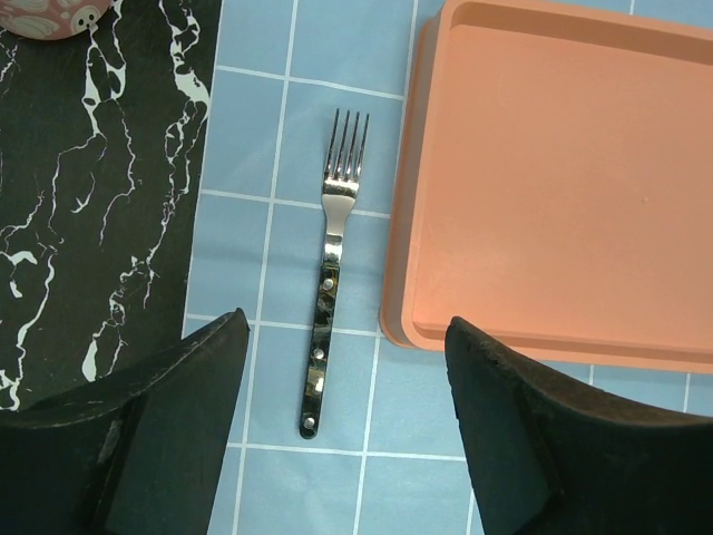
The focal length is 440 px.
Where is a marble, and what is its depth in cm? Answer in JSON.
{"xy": [105, 106], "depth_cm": 27.4}
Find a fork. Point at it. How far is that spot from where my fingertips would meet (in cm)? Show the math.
Where the fingertips would meet: pixel (342, 326), depth ≈ 14.9 cm
Fork: pixel (342, 166), depth ≈ 29.2 cm
Ahead = object depth - fingertip depth = 29.2 - 14.9 = 14.3 cm
Right of the fingertips ≈ -0.2 cm
Down from the fingertips ≈ -8.8 cm
Straight-line distance = √(ahead² + right² + down²) = √(14.3² + (-0.2)² + (-8.8)²) = 16.8 cm
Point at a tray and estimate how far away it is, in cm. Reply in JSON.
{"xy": [553, 217], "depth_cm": 30.1}
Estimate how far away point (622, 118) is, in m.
0.308
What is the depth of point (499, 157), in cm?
29.6
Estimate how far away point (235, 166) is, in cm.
28.5
